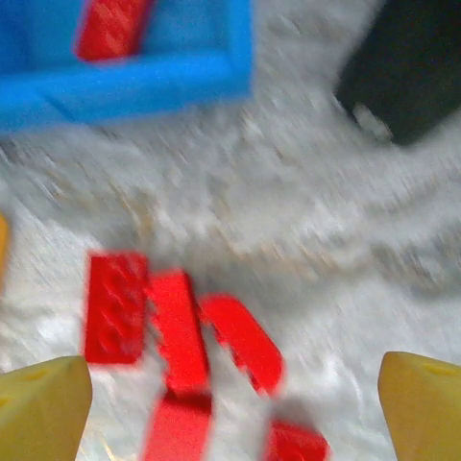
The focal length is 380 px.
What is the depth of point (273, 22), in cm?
26.1
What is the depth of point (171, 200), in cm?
24.3
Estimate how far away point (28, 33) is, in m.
0.250
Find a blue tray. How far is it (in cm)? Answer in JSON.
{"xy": [115, 91], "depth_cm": 19.9}
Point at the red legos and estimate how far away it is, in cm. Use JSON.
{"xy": [178, 336], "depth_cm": 19.9}
